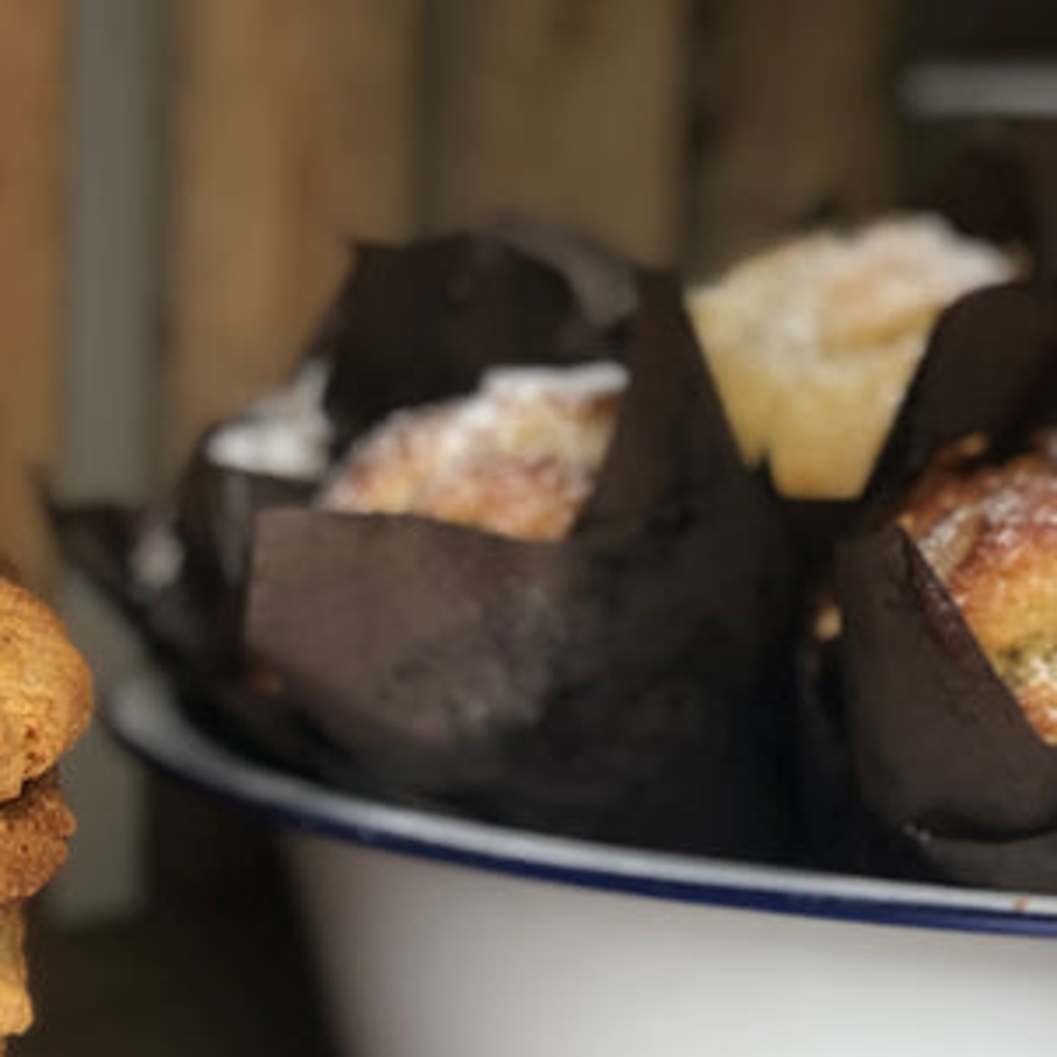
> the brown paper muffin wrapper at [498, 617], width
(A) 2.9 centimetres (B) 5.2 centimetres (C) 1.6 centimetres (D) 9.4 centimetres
D
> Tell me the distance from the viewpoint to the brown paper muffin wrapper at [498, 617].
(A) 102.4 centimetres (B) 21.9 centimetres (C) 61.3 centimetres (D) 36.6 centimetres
C
